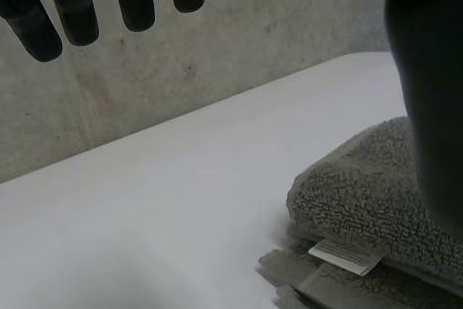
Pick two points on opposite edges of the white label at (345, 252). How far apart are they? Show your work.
Actual size ≈ 1.6 cm
Edges: (341, 267), (348, 244)
Apparent size = √((348 − 341)² + (267 − 244)²) = 24 px
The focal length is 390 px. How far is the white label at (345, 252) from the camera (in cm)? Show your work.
Depth = focal length × actual size / apparent size = 390 × 1.6 / 24 = 26.0 cm
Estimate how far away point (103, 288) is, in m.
0.316
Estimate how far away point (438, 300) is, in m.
0.207
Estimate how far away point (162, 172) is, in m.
0.504
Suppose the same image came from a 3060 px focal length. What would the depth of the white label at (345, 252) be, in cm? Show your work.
Depth = focal length × actual size / apparent size = 3060 × 1.6 / 24 = 204.0 cm
